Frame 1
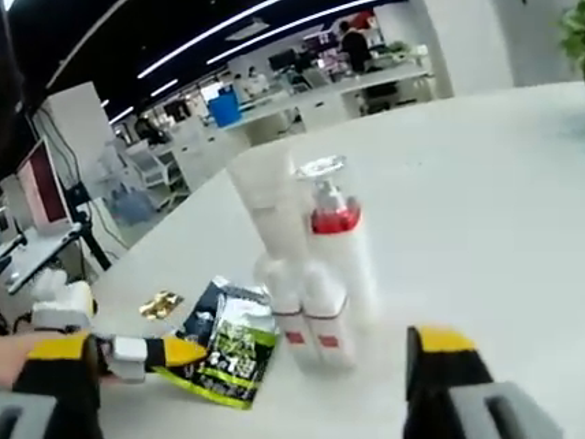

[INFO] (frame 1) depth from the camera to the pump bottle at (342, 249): 8.7 in
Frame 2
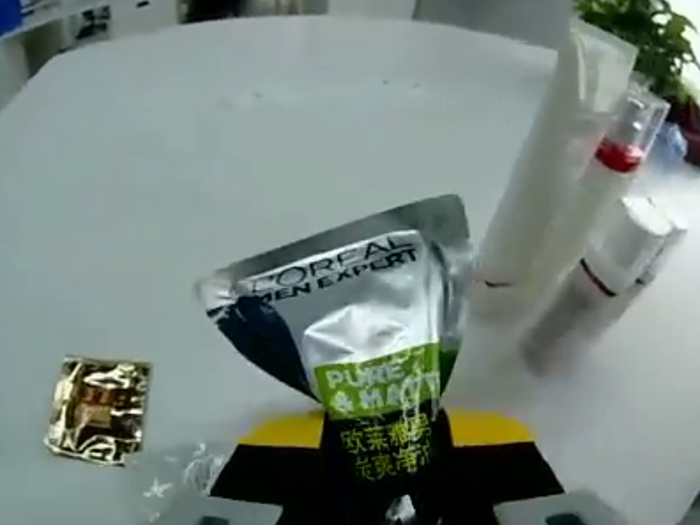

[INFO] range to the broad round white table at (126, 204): 10.9 in
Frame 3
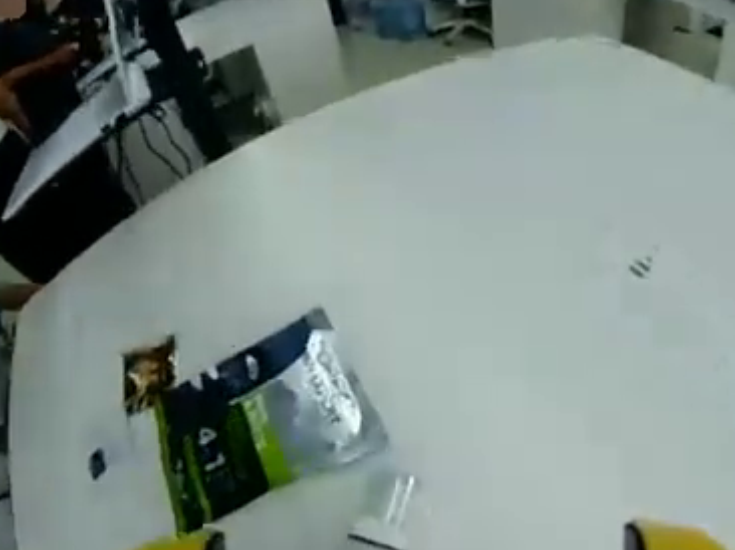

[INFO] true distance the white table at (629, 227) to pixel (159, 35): 27.0 in
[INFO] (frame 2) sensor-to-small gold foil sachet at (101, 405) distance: 6.5 in
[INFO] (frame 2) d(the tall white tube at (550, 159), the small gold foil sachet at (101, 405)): 10.5 in
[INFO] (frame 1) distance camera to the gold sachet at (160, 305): 16.1 in
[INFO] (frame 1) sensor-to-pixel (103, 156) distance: 135.1 in
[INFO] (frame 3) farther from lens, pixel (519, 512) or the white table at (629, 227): the white table at (629, 227)
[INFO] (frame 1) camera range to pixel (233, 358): 10.5 in
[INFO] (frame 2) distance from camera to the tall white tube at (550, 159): 6.0 in
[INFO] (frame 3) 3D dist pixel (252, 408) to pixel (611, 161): 16.1 in
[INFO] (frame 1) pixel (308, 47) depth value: 167.0 in
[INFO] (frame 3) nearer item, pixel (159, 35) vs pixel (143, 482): pixel (143, 482)
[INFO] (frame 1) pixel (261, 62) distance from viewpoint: 191.2 in
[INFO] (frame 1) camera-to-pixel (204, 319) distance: 11.6 in
